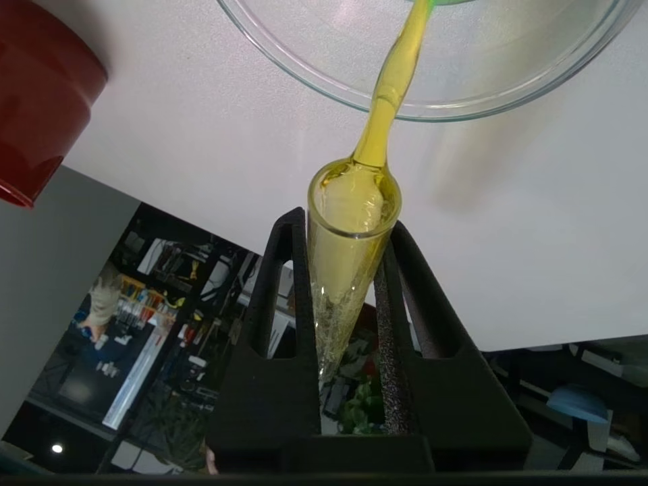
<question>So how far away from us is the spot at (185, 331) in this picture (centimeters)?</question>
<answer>about 225.4cm</answer>
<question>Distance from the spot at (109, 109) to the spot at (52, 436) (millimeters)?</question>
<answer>about 4685mm</answer>
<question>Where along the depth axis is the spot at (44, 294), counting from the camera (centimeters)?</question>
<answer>about 71.9cm</answer>
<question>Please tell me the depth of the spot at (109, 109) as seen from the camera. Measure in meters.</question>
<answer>about 0.306m</answer>
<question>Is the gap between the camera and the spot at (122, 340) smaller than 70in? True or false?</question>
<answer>false</answer>
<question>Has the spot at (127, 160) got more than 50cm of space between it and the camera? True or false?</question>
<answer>false</answer>
